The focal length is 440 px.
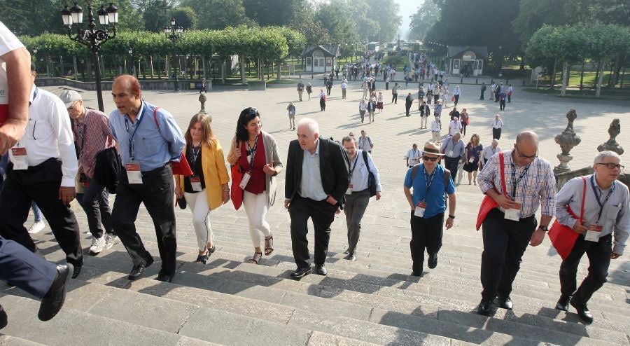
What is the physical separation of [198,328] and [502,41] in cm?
5634

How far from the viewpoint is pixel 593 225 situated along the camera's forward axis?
163 inches

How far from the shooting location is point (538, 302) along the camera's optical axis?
4453 mm

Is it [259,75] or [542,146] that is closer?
[542,146]

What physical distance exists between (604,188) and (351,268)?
2.73 meters

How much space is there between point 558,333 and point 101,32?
1460 cm

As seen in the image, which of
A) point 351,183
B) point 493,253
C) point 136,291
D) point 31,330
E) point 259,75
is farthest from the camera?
point 259,75

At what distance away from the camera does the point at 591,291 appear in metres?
4.07

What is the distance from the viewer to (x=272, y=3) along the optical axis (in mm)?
63219

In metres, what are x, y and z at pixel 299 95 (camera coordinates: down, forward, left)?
(-5.40, 30.91, 1.10)

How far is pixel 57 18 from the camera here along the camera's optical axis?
51562mm

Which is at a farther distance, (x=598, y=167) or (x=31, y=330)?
(x=598, y=167)

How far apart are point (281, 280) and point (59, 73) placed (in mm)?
53241

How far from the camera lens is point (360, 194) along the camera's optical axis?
5910mm

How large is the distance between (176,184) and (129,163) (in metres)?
1.16

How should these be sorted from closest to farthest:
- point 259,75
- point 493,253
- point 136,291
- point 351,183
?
point 136,291, point 493,253, point 351,183, point 259,75

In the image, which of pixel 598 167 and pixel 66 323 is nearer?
pixel 66 323

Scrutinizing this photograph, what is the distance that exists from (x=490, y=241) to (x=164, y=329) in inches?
114

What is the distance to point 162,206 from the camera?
3848 mm

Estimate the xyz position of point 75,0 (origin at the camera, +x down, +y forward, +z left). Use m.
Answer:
(-5.96, 15.29, 8.25)

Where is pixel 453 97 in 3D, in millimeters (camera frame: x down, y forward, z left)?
(-4970, 28984, -9093)

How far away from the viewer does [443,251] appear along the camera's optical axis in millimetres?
6754

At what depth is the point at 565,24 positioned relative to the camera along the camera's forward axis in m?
38.6
